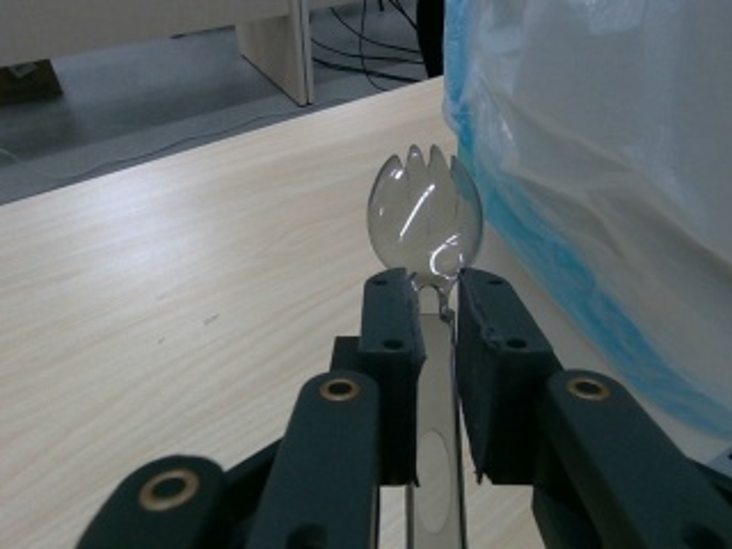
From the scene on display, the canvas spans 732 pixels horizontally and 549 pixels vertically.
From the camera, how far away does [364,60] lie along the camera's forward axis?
6.633 ft

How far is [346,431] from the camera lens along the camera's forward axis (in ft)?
0.21

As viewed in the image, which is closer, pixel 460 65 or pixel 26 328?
pixel 460 65

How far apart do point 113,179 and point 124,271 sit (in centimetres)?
11.6

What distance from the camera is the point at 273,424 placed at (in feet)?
0.92

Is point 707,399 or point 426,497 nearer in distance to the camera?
point 426,497

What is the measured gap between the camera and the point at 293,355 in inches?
12.17

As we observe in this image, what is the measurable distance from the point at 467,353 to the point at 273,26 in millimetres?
1875

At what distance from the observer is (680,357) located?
17.1cm

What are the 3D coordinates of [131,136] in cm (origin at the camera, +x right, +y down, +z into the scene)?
(-75.2, -44.7, 163.8)

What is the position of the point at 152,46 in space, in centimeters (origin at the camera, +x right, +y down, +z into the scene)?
(-88.1, -94.3, 209.6)

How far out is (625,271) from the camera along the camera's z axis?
0.17m

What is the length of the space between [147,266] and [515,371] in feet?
1.09

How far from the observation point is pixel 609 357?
19.8 cm

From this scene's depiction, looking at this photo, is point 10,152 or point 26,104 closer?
point 10,152

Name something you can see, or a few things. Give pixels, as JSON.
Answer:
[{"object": "clear plastic spork", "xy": [424, 216]}]

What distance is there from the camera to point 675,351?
0.17 metres
